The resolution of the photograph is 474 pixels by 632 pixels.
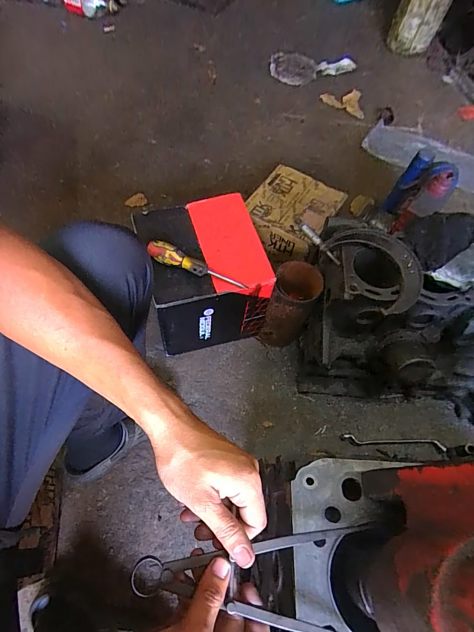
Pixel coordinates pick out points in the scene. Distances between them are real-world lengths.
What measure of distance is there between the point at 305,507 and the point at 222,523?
0.10 meters

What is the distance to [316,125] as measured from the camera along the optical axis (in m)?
1.25

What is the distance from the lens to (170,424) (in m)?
0.25

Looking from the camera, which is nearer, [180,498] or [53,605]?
[180,498]

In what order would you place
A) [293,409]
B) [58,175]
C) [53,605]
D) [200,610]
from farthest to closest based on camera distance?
1. [58,175]
2. [293,409]
3. [53,605]
4. [200,610]

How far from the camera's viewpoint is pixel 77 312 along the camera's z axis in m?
0.28

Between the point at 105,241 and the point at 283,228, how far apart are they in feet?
1.58

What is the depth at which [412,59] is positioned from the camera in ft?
4.79

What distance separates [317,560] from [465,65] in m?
1.68

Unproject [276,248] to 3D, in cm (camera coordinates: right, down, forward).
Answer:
(8.2, -13.5, 81.1)

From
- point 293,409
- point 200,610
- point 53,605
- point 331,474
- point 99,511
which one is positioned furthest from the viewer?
point 293,409

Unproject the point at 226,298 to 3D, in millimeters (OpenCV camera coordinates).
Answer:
(-23, -21, 646)

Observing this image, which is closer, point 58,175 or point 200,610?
point 200,610

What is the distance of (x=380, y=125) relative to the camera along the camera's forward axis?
1230 mm

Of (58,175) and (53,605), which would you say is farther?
(58,175)

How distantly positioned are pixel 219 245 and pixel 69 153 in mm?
838

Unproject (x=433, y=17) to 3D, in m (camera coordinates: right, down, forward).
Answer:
(0.602, -0.896, 1.361)

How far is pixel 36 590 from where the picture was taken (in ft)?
1.58

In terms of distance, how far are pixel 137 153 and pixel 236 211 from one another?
58.2 centimetres

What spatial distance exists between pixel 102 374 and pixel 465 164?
1332 mm

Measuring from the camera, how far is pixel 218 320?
2.320 feet

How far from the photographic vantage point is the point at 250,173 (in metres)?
1.14

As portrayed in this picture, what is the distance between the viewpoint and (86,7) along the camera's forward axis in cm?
162.7
